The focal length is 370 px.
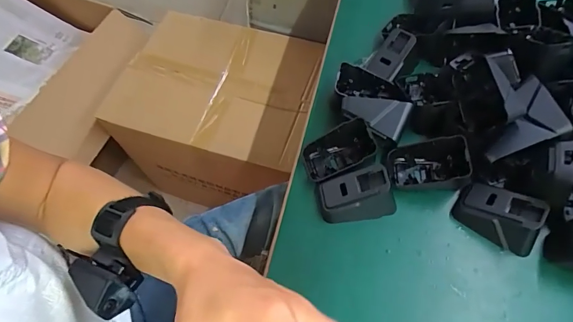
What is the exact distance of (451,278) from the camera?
31.0 cm

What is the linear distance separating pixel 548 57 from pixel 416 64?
12.5cm

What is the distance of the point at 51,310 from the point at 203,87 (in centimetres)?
61.5

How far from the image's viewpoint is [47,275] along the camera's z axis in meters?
0.353

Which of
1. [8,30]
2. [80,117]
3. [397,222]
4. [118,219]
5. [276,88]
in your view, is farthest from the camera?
[80,117]

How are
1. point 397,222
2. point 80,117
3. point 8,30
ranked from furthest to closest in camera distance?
1. point 80,117
2. point 8,30
3. point 397,222

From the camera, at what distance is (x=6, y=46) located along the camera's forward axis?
1.059 metres

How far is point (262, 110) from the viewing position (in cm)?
82.3

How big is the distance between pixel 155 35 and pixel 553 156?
3.255 ft

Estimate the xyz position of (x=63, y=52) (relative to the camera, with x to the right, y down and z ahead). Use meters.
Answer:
(-0.647, -0.316, 1.082)

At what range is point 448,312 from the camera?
29.6cm

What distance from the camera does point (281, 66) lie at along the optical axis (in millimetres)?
874

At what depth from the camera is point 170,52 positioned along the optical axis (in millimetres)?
1034

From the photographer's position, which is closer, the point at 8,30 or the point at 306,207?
the point at 306,207

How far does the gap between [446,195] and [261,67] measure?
65.8 cm

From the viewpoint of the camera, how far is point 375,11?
777 mm

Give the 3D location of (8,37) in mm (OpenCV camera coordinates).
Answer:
(-802, -357, 1074)

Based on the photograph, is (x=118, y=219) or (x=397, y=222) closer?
(x=118, y=219)

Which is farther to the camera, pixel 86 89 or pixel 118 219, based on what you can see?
pixel 86 89

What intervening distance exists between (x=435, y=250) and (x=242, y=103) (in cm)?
59.1

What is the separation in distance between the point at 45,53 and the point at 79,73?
0.118m

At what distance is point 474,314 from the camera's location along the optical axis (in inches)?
11.60

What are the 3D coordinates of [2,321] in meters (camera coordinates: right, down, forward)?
(-0.233, 0.132, 0.305)
